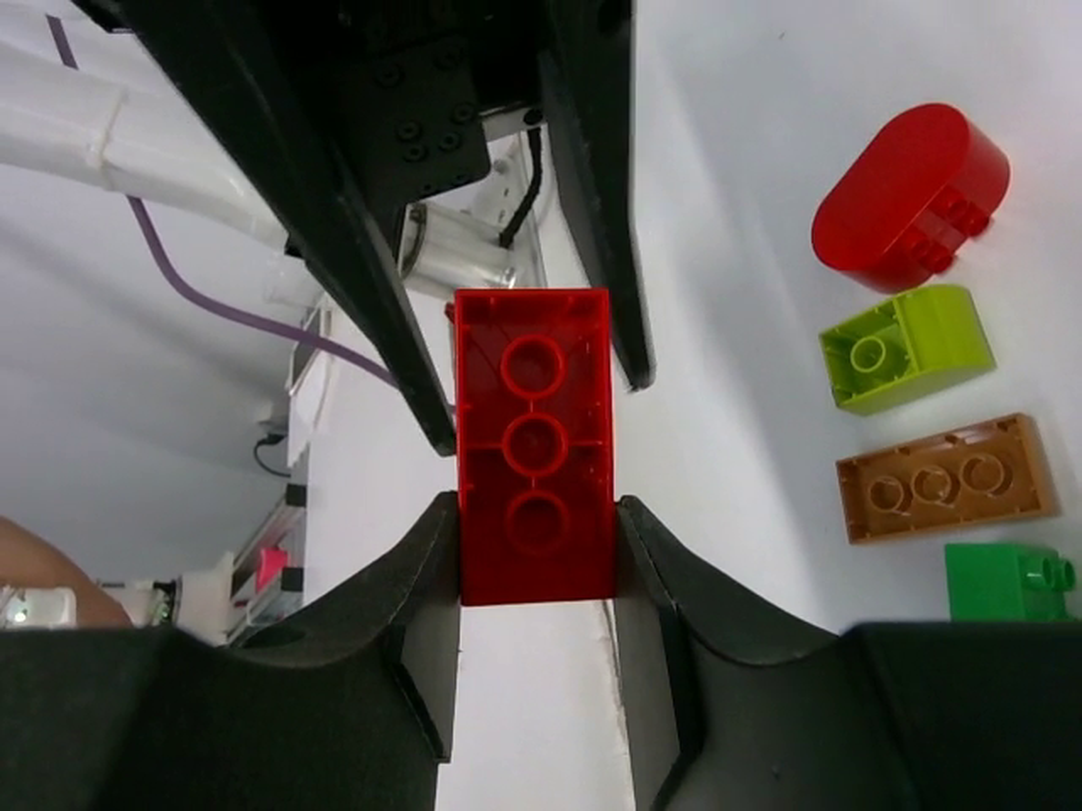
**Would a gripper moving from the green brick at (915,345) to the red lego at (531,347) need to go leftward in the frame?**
yes

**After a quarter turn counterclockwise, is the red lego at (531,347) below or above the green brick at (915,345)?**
below

